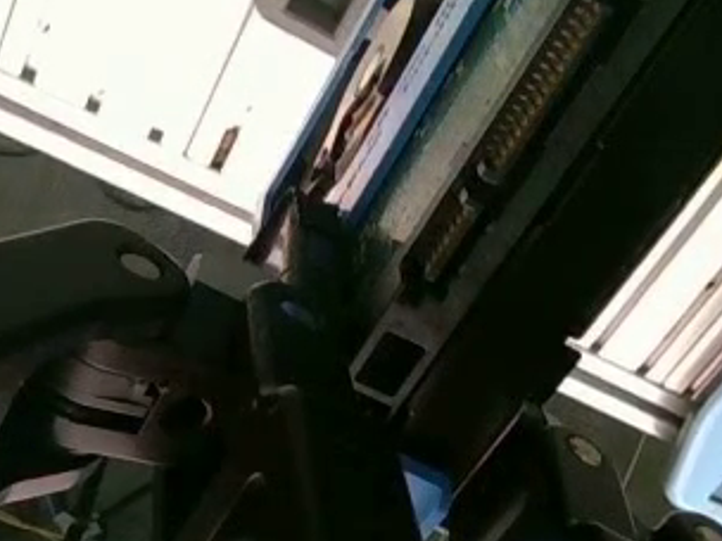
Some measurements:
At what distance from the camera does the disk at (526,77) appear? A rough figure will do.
~5 in
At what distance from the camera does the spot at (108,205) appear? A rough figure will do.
~59 in
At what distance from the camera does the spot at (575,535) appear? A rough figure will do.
~4 in
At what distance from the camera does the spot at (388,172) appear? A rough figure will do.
~6 in
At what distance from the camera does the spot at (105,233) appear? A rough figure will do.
~4 in
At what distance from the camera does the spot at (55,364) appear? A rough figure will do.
~4 in
